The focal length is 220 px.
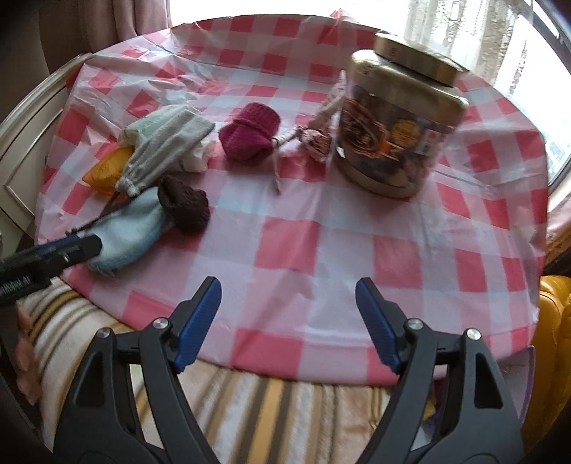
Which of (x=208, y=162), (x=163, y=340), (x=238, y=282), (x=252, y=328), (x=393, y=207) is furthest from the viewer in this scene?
(x=208, y=162)

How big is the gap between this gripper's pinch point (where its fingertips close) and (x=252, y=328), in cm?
6.5

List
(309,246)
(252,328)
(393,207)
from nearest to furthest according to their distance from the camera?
(252,328)
(309,246)
(393,207)

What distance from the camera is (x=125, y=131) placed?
24.4cm

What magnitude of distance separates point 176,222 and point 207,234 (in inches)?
1.39

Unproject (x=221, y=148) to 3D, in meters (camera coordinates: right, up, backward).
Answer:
(-0.091, 0.102, -0.279)

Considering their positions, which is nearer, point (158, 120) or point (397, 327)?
point (397, 327)

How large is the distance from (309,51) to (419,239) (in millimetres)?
464

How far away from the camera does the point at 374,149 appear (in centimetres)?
20.0

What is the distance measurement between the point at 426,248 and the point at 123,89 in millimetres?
551

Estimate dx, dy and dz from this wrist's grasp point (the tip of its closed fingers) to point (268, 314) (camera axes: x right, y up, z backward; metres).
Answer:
(-0.017, -0.038, -0.039)

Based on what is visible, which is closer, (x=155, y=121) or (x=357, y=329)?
(x=357, y=329)

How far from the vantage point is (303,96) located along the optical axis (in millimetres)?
385

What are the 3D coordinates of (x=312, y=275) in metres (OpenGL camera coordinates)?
(0.021, -0.046, -0.188)

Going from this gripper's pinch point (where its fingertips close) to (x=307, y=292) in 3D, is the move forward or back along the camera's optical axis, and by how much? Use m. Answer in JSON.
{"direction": "forward", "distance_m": 0.051}

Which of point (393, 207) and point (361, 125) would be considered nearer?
point (361, 125)

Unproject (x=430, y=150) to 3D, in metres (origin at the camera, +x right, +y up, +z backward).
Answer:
(0.142, 0.073, -0.178)

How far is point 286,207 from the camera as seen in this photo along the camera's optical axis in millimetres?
227

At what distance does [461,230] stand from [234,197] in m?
0.288

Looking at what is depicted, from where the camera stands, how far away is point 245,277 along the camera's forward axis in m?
0.185

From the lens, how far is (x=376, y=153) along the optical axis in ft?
0.663

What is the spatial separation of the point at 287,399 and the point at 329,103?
30.0cm

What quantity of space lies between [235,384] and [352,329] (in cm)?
10.4

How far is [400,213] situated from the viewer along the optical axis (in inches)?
9.10

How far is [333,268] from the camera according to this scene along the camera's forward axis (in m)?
0.193

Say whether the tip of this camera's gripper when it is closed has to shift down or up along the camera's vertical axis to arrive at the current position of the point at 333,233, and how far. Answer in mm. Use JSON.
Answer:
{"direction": "up", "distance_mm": 26}

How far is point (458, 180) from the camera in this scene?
0.913 feet
